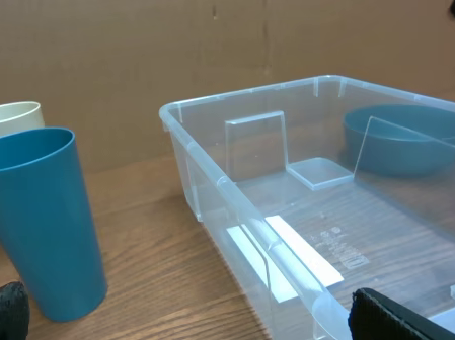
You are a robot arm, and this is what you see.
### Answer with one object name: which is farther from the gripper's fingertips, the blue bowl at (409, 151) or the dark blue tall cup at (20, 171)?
the blue bowl

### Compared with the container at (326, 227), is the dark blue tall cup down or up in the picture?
up

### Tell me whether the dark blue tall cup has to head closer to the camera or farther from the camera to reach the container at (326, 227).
farther

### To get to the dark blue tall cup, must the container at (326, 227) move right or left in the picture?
left

